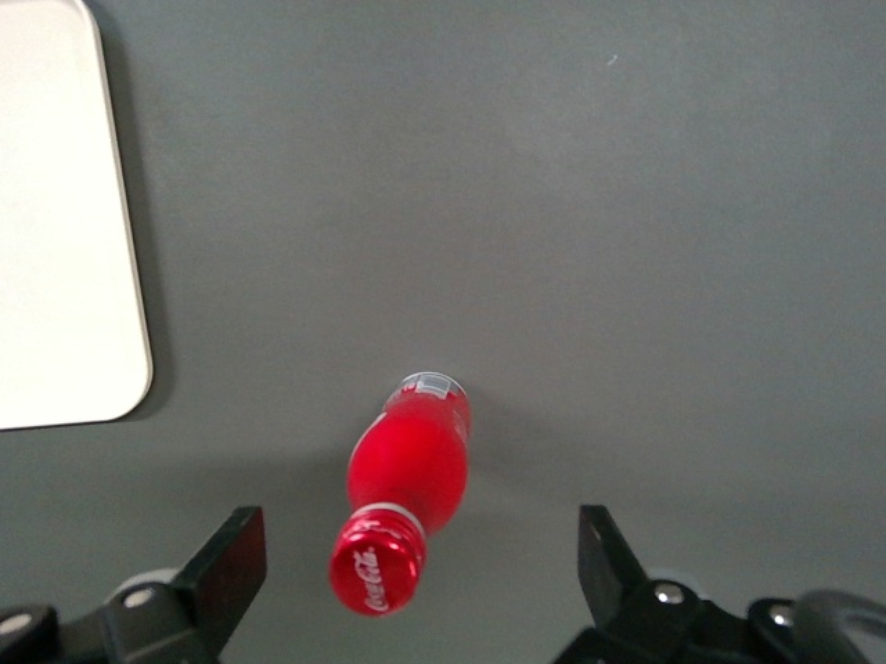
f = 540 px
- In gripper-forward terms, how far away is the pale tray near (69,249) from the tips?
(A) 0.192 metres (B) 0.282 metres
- A
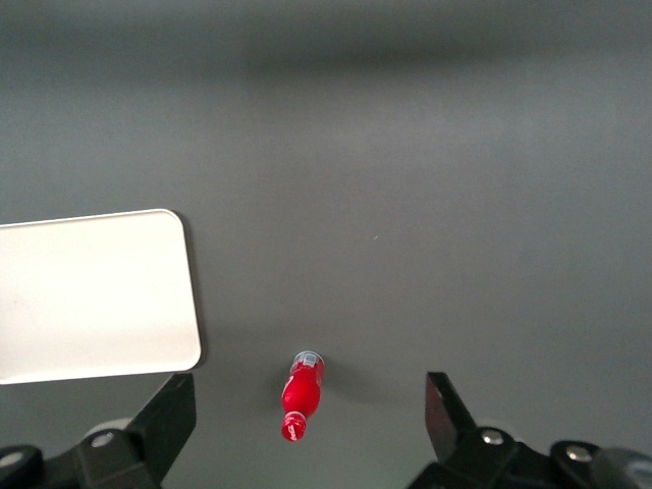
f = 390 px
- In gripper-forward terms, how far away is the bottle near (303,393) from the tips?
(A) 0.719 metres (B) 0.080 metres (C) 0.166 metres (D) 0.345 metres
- D
